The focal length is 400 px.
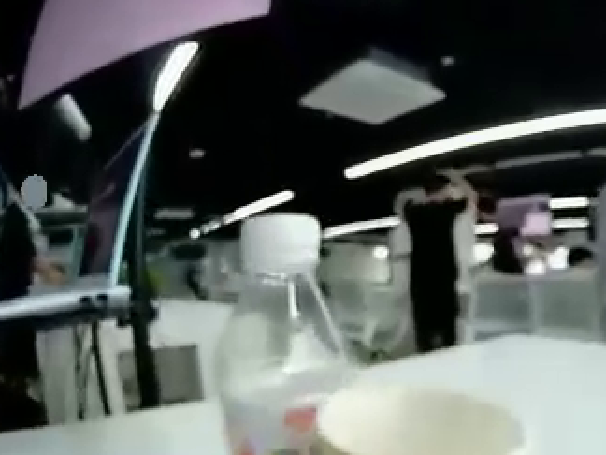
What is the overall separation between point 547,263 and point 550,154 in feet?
7.350

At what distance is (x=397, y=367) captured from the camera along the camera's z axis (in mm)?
610

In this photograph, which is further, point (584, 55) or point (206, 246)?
point (206, 246)

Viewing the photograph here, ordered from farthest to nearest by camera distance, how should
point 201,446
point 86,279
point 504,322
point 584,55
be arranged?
point 584,55, point 504,322, point 86,279, point 201,446

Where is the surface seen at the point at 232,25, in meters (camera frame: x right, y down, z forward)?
(-0.118, -0.295, 0.521)

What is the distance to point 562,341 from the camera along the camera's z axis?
0.732 m

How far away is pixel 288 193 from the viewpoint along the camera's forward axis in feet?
17.880

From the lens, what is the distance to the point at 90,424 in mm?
384

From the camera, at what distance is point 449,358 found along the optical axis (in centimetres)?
64.7

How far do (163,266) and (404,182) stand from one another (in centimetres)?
336.2

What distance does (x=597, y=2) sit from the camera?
184.4 cm

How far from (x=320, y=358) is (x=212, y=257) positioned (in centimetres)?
521.6

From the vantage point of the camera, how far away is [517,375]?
1.616 ft

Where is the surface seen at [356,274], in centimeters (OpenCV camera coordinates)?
(70.5, 61.8, 517.7)

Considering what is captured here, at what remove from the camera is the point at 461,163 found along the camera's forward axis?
202.88 inches

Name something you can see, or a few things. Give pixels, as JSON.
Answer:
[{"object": "clear water bottle", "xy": [275, 377]}]

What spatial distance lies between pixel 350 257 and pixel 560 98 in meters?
3.257

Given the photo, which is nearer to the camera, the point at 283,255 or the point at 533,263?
the point at 283,255
